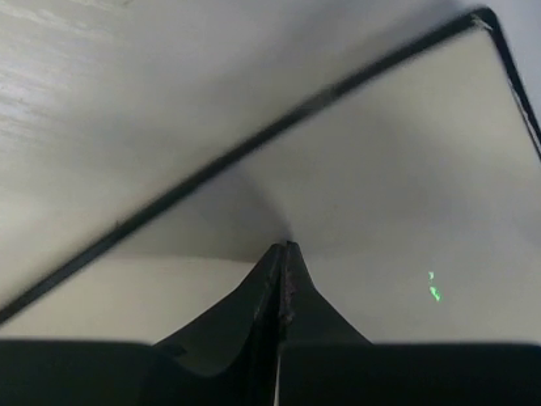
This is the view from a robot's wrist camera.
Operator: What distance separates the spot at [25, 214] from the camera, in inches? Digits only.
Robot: 6
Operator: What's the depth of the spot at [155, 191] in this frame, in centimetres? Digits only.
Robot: 14
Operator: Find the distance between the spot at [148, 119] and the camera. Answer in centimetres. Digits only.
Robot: 13
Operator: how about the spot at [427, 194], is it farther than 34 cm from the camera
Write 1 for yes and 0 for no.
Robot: 0
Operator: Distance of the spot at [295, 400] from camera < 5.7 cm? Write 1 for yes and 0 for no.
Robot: 1
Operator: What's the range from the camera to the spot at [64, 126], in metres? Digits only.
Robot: 0.13
